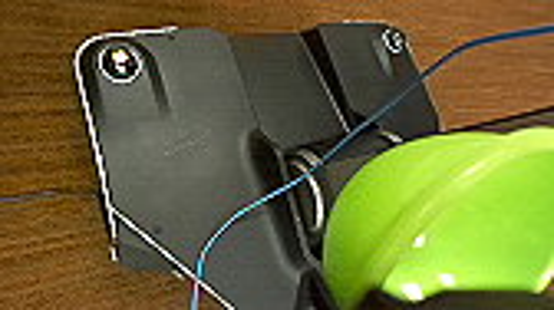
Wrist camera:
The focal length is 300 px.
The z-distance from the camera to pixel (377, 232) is 10 cm.
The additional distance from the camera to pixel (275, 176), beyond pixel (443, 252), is 28 cm.
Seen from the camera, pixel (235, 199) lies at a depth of 43 cm.
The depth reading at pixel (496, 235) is 14 cm.
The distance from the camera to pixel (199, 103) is 45 cm.
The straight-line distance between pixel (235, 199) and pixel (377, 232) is 34 cm.
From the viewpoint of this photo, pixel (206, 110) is 46 cm away.
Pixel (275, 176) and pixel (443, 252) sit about 29 cm from each other.
